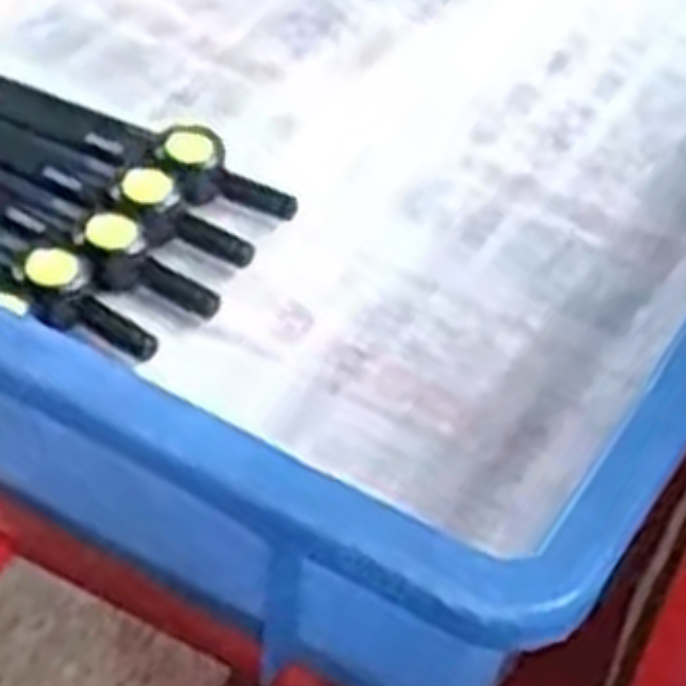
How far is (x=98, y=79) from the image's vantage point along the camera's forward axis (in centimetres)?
51.0

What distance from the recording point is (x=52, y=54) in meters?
0.52

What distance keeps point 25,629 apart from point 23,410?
61.7 cm

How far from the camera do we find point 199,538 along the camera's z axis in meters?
0.34

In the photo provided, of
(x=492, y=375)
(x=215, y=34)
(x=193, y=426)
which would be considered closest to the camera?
(x=193, y=426)

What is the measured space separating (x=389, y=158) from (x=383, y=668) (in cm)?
20.0

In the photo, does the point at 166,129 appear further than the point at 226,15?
No

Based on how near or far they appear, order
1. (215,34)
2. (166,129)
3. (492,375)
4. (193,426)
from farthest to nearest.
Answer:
(215,34) → (166,129) → (492,375) → (193,426)

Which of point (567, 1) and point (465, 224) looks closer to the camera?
point (465, 224)

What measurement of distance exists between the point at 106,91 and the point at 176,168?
0.05 meters

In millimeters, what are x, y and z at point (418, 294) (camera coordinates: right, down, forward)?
(21, -14, 459)

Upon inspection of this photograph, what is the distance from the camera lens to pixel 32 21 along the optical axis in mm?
537

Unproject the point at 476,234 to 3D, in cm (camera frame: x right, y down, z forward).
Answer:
(3.9, -3.2, 47.8)

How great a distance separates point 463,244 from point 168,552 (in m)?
0.15

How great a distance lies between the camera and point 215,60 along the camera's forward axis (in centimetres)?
53.1

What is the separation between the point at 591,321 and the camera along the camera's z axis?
0.45 m

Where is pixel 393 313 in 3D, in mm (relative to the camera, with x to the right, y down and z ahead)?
(14, -8, 451)

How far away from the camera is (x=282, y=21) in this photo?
552mm

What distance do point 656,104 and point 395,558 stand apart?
278mm

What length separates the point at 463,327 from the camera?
0.45 m

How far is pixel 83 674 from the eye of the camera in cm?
91.2

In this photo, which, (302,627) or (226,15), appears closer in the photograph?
(302,627)

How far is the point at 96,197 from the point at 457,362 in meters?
0.11
